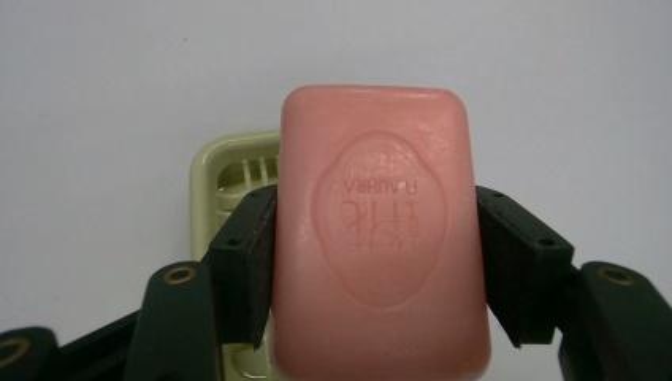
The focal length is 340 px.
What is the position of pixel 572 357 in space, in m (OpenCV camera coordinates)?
(0.046, 0.032, 0.065)

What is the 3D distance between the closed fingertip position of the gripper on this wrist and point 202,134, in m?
0.136

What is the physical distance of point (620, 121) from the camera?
9.12 inches

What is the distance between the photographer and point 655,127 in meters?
0.231

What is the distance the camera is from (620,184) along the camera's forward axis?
211 mm

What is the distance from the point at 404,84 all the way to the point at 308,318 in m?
0.193

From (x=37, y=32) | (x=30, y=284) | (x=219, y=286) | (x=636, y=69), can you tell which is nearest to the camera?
(x=219, y=286)

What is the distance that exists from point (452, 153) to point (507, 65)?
20.3cm

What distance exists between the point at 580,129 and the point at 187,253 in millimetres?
256

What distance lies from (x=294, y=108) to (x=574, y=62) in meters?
0.260

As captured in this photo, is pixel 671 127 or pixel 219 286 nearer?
pixel 219 286

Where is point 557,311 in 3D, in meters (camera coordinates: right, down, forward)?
(0.046, 0.025, 0.070)

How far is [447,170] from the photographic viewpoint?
84 millimetres

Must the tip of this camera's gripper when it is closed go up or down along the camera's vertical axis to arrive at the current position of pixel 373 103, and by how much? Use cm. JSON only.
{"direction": "up", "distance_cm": 2.9}

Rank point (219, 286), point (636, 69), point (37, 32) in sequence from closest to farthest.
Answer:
point (219, 286) < point (37, 32) < point (636, 69)

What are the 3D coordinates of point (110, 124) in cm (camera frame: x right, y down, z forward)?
(-13.4, -3.9, 20.4)

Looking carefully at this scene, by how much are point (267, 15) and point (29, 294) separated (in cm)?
22.1

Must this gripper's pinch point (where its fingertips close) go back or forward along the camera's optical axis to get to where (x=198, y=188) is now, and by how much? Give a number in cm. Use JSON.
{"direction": "forward", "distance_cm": 4.5}

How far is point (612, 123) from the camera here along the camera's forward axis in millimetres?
231

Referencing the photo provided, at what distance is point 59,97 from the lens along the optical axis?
20.9 cm

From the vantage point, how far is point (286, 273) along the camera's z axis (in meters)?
0.079

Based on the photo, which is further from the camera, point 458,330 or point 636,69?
point 636,69

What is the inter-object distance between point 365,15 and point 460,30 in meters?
0.073

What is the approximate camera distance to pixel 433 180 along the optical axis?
0.083 m

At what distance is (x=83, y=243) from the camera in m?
0.175

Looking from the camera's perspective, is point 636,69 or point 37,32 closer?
point 37,32

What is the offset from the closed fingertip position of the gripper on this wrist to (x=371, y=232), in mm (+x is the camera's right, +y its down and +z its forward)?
(-2, 3, -33)
